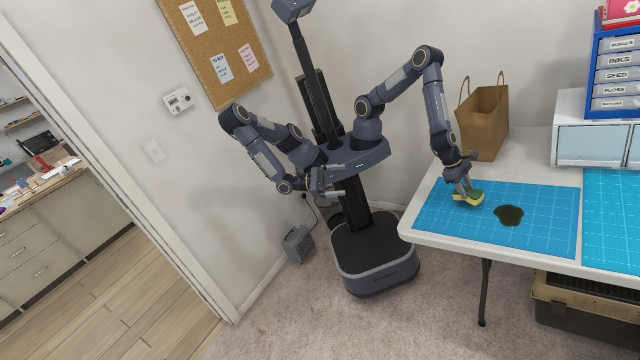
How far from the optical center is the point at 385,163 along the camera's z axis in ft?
7.206

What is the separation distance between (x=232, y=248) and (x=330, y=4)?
155.4 cm

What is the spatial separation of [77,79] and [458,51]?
1708 millimetres

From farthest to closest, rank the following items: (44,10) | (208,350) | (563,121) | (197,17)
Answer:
(208,350)
(197,17)
(44,10)
(563,121)

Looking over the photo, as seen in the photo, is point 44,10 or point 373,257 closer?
point 44,10

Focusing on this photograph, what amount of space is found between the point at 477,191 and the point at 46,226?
12.342 ft

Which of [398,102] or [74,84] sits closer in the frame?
[74,84]

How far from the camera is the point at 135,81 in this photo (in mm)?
1469

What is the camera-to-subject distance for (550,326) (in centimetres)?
142.4

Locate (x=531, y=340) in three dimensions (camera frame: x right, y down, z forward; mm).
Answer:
(961, 729, 1413)

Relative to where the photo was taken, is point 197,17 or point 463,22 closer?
point 463,22

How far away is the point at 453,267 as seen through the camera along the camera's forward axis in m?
1.846

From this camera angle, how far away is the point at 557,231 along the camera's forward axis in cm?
97.6

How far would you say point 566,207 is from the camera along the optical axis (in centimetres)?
103.7

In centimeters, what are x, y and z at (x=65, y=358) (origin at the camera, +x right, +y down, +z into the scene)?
(-187.8, 131.7, 229.4)

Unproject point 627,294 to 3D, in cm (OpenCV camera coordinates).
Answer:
(115.6, 43.0, 116.8)

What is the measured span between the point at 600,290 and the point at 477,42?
115.0cm

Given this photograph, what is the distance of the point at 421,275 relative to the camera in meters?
1.874

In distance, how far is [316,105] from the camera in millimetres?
1461

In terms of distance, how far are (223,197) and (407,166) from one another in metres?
1.217

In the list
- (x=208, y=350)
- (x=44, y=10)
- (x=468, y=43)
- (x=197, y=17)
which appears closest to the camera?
(x=44, y=10)

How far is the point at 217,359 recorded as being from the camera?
6.126 feet

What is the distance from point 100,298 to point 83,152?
1995 millimetres
